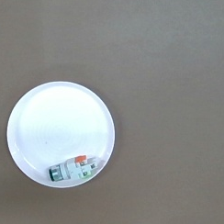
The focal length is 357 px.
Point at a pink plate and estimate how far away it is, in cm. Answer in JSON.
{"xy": [51, 122], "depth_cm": 61.8}
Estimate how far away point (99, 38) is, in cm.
60.3
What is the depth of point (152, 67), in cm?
60.8
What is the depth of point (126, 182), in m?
0.636
